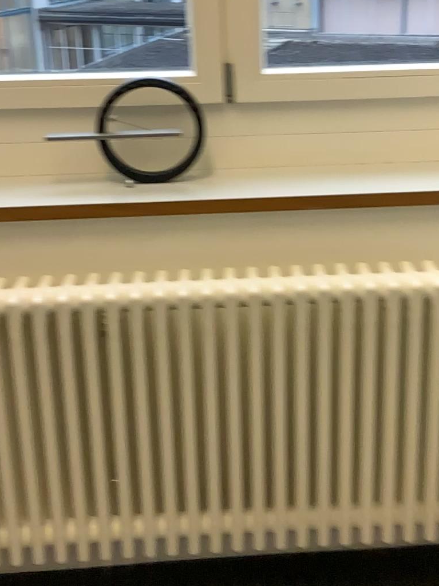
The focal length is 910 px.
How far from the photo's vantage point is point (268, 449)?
1916 mm

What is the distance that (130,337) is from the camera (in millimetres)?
1810

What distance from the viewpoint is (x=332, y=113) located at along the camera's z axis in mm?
2001

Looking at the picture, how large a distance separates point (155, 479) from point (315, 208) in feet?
2.14

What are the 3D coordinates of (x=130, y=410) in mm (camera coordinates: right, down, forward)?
(-177, 233, 1883)

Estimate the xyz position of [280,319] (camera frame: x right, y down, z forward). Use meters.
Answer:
(0.12, 0.05, 1.81)

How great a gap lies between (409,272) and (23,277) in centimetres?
78

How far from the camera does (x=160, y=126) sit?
1980mm

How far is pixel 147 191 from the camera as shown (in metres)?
1.91

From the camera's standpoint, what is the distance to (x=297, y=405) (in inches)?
73.9

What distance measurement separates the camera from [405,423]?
194 centimetres

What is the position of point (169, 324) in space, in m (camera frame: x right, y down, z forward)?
(-0.10, 0.06, 1.81)

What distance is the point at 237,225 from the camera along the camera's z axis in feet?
6.28

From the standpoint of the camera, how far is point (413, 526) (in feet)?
6.45
